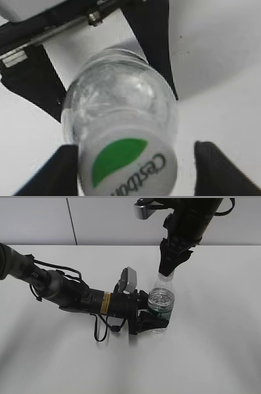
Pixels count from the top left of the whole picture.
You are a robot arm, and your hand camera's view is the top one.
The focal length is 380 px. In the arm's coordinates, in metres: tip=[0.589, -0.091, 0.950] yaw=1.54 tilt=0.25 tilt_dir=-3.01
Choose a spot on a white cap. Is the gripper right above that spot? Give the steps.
White cap: pixel (126, 176)
Going straight down, the gripper lands at: (138, 174)
Error right in the picture ≈ -0.004 m
Error up in the picture ≈ 0.002 m
Picture right, in the arm's axes = (cos(yaw), sin(yaw)) = (cos(1.54), sin(1.54)) = (0.031, 1.000)
Picture up, in the arm's axes = (-sin(yaw), cos(yaw)) = (-1.000, 0.031)
Move = error right · picture right + error up · picture up = -0.004 · (0.031, 1.000) + 0.002 · (-1.000, 0.031) = (-0.002, -0.004) m
New position = tip + move = (0.589, -0.091) + (-0.002, -0.004) = (0.587, -0.095) m
Length of the move = √((-0.002)² + (-0.004)²) = 0.004 m
Lined up (within 0.02 m)? 0.004 < 0.02, so yes
